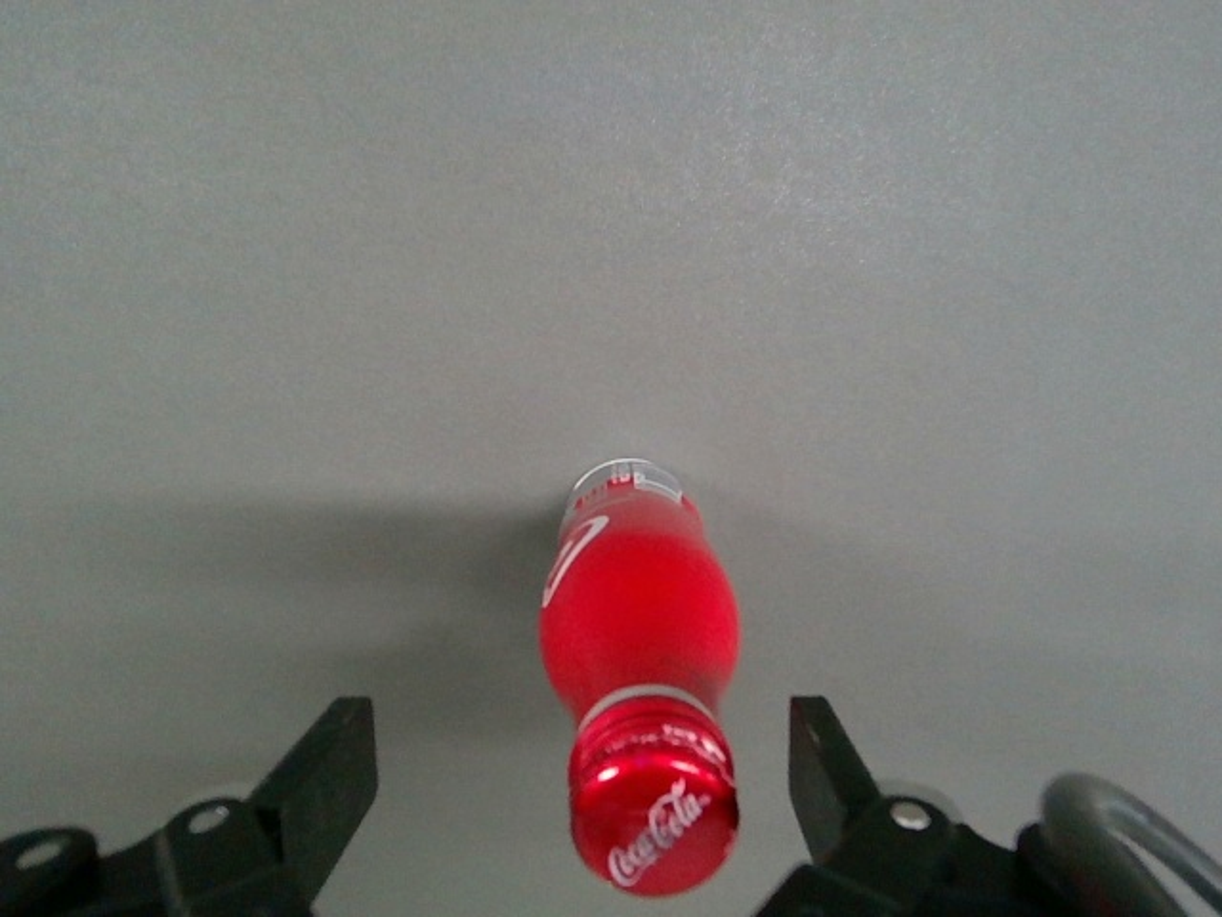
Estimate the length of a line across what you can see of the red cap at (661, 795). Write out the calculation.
True size ≈ 2.5 cm
Endpoints: (572, 799), (734, 792)
Size in the image = √((734 - 572)² + (799 - 792)²) = 162 px
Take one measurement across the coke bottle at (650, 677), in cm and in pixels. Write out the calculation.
True size ≈ 3.9 cm
Endpoints: (550, 677), (730, 677)
Size in the image = 730 - 550 = 180 px
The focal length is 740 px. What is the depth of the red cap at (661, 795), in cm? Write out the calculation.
Distance from the camera = focal length × true size / size in the image = 740 × 2.5 / 162 = 11.4 cm
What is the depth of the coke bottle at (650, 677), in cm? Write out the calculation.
Distance from the camera = focal length × true size / size in the image = 740 × 3.9 / 180 = 16.0 cm
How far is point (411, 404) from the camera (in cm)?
27.7
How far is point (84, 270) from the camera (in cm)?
26.4
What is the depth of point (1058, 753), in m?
0.311
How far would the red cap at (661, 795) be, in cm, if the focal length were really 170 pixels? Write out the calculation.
Distance from the camera = focal length × true size / size in the image = 170 × 2.5 / 162 = 2.6 cm
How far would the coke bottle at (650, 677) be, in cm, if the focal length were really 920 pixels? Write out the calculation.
Distance from the camera = focal length × true size / size in the image = 920 × 3.9 / 180 = 19.9 cm
